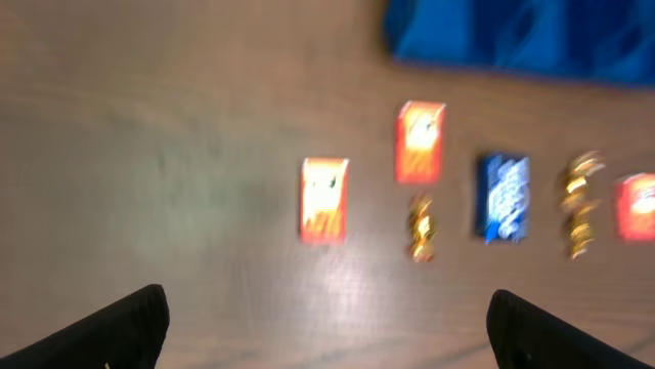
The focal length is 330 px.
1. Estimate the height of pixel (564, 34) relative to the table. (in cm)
2.8 cm
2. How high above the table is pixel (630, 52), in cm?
4.4 cm
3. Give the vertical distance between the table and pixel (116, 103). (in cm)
0.0 cm
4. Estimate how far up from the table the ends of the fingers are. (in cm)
18.9 cm
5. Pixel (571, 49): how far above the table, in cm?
2.9 cm
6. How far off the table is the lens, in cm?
28.5 cm
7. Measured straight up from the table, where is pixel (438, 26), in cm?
3.4 cm
